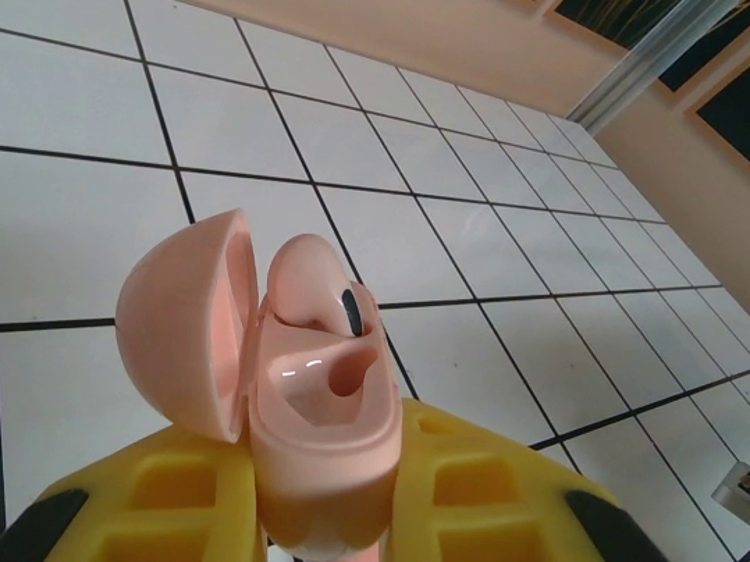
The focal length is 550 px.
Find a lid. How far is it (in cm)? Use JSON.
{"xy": [188, 301], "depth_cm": 7.2}
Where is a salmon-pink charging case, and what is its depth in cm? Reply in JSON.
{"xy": [213, 359], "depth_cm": 7.0}
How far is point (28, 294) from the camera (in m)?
0.23
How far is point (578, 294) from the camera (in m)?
0.47
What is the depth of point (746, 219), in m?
0.72
